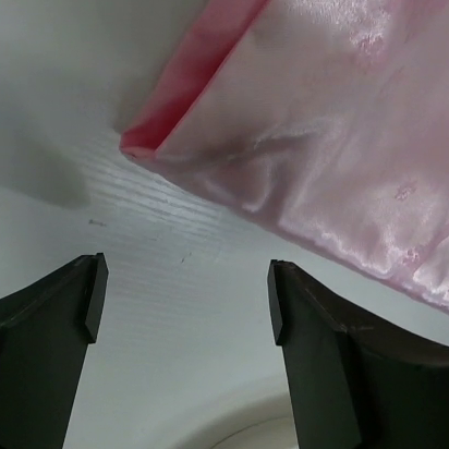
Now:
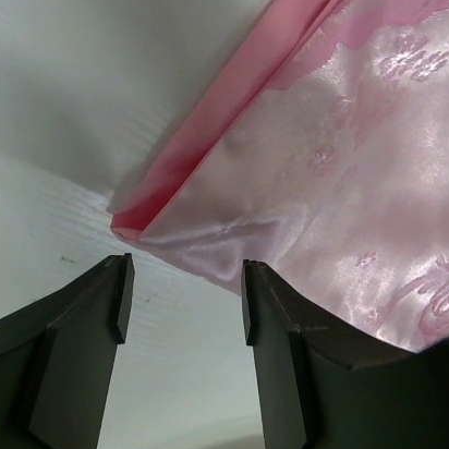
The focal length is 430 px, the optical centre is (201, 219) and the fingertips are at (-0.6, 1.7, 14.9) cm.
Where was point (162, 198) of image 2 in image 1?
[178, 108]
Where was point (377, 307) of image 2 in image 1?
[416, 246]
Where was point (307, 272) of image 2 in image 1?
[342, 204]
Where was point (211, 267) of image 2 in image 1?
[237, 194]
